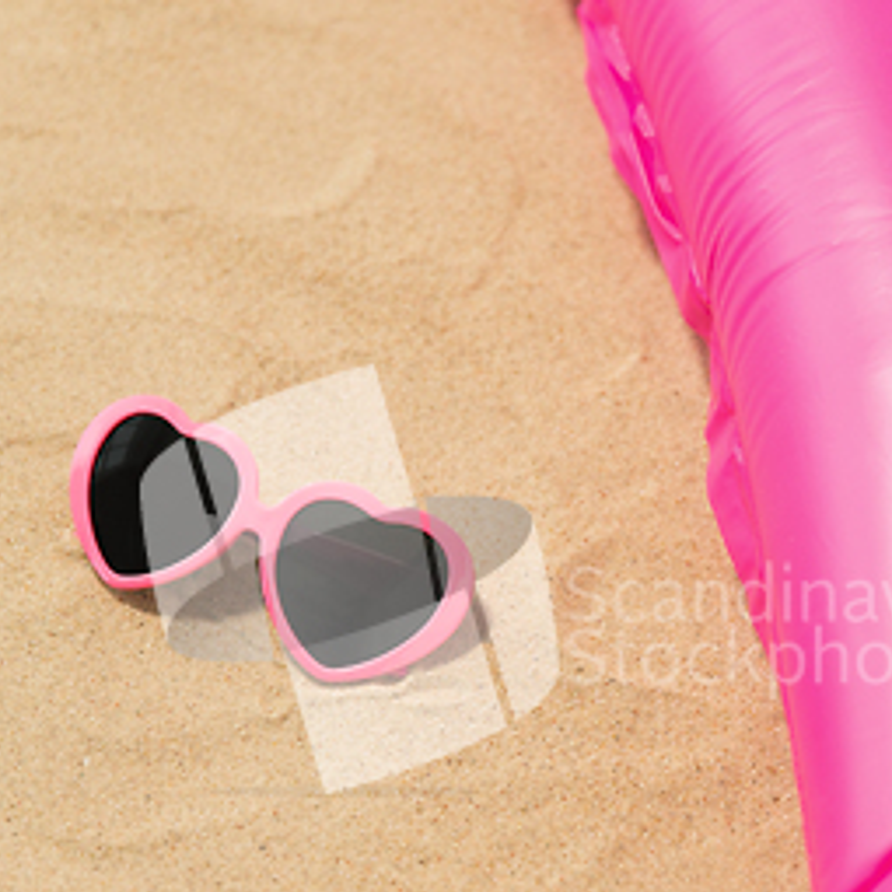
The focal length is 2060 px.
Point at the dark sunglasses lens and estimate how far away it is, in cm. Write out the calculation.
Position in the image: (355, 582)
Edge pixels: (278, 561), (439, 603)
Size in pixels = sqrt((439 - 278)**2 + (603 - 561)**2) = 166 px
True size ~ 5.6 cm
Depth = focal length * true size / size in pixels = 2060 * 5.6 / 166 = 69.5 cm
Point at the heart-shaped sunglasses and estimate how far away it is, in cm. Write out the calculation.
Position in the image: (306, 540)
Edge pixels: (75, 456), (456, 624)
Size in pixels = sqrt((456 - 75)**2 + (624 - 456)**2) = 416 px
True size ~ 14.1 cm
Depth = focal length * true size / size in pixels = 2060 * 14.1 / 416 = 69.8 cm
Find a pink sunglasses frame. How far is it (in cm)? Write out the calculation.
Position in the image: (271, 536)
Edge pixels: (75, 452), (459, 620)
Size in pixels = sqrt((459 - 75)**2 + (620 - 452)**2) = 419 px
True size ~ 14.4 cm
Depth = focal length * true size / size in pixels = 2060 * 14.4 / 419 = 70.8 cm
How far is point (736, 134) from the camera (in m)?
0.659
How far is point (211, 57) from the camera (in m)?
0.853
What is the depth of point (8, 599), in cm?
71.7
